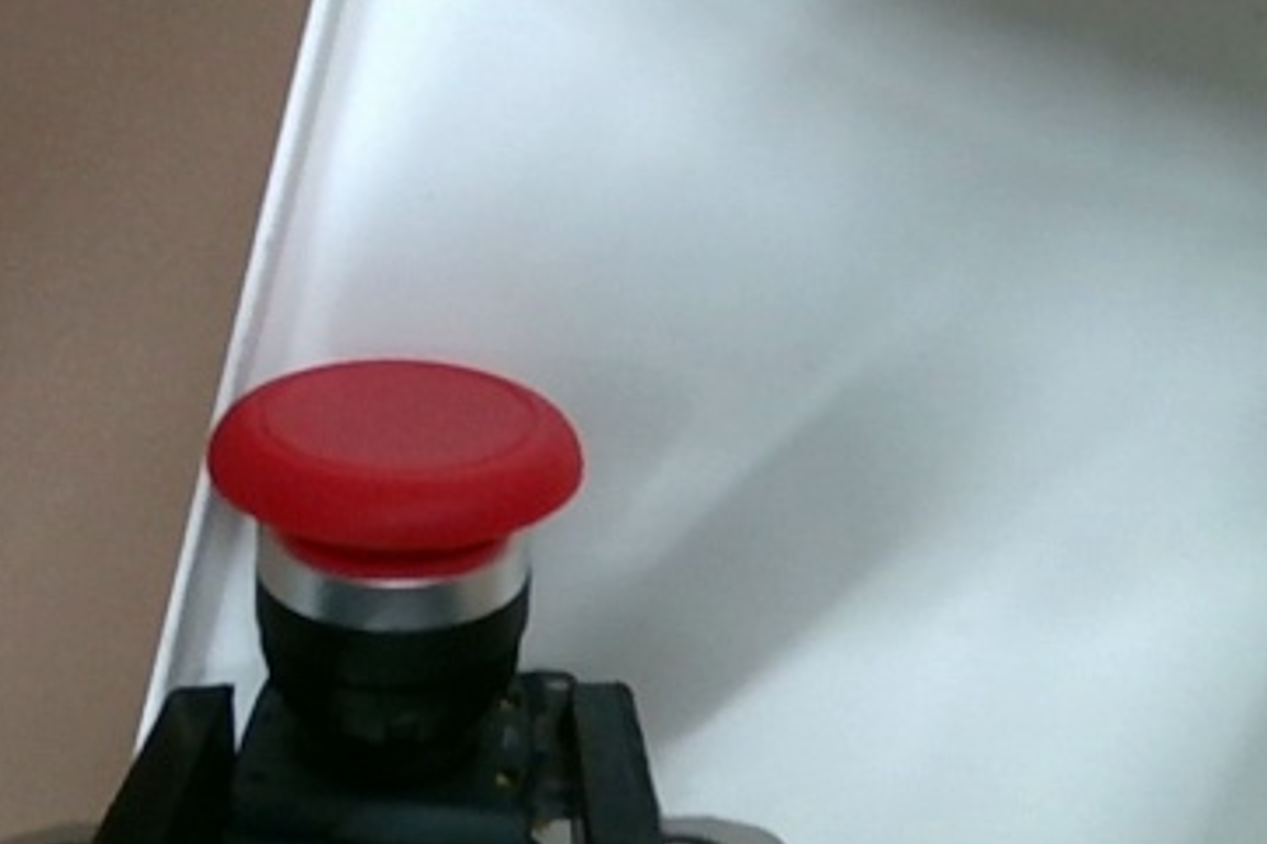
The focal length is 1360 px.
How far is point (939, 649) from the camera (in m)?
0.182
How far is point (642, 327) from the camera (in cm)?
16.6
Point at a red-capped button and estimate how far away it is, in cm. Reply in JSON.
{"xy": [390, 467], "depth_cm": 13.3}
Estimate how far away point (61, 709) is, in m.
0.332
